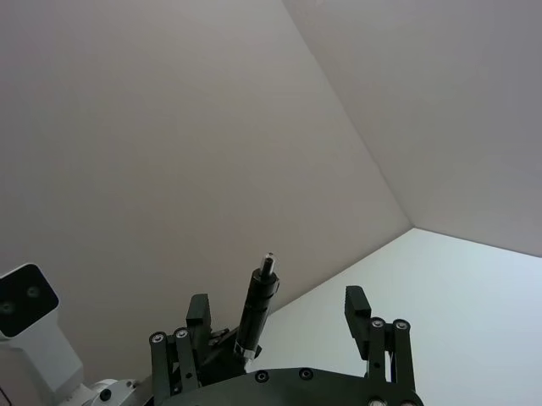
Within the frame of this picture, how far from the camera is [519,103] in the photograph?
329mm

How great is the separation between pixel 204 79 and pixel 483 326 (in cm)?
65.8

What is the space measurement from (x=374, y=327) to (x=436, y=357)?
302 mm

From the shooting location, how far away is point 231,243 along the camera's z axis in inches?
28.78

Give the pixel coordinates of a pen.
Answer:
[257, 300]

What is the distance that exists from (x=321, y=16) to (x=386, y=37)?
0.196 meters

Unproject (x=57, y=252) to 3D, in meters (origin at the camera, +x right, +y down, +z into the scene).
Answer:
(-0.438, 0.102, 0.684)

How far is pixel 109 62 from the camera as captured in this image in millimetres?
697

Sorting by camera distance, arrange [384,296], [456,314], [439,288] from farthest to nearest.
[384,296]
[439,288]
[456,314]

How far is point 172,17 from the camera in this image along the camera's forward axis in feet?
2.339

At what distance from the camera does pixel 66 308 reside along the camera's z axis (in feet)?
2.253

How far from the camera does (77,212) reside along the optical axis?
0.689m

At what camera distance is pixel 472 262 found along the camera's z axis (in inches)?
19.76

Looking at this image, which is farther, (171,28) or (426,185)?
(171,28)

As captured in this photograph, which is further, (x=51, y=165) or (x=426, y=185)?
(x=51, y=165)

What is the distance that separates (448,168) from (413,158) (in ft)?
0.294

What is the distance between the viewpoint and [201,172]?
721mm

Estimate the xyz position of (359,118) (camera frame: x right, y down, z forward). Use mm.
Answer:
(194, -182, 713)
